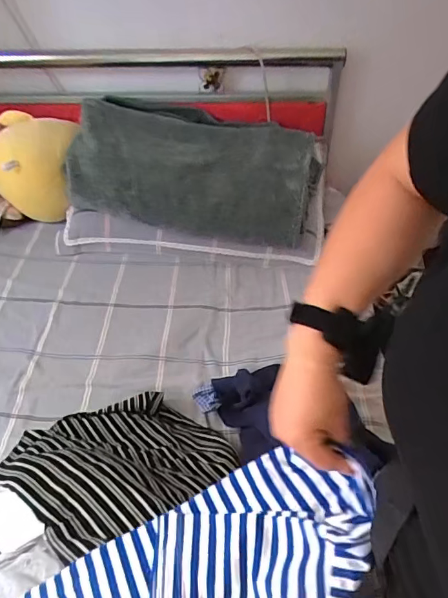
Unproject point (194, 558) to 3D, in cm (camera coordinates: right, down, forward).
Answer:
(-3.1, 27.8, 47.6)

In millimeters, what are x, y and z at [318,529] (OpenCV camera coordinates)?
(91, 222, 430)

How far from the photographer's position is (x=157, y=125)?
1.258m

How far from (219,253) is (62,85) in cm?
73.2

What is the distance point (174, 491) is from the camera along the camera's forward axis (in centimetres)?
61.5

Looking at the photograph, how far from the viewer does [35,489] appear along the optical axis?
0.588 metres

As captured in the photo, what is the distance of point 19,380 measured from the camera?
0.915 meters

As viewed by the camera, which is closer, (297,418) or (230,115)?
(297,418)

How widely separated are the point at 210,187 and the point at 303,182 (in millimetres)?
230

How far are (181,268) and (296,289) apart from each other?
0.293m

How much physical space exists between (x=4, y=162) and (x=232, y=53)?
67.5cm

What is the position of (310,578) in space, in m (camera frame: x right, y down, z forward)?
(0.082, 0.266, 0.424)

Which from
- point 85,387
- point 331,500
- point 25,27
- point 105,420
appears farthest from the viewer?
point 25,27

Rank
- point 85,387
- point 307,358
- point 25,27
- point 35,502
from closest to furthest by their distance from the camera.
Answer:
1. point 307,358
2. point 35,502
3. point 85,387
4. point 25,27

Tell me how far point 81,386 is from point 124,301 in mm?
242

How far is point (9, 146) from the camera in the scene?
113.5 centimetres

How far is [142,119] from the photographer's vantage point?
1269 mm

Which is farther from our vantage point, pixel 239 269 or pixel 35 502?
pixel 239 269

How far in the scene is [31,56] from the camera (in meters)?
1.209

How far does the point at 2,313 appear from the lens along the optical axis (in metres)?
1.028

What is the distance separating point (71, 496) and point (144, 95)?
3.726 ft

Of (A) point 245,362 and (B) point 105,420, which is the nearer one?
(B) point 105,420

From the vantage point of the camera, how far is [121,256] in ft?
3.851
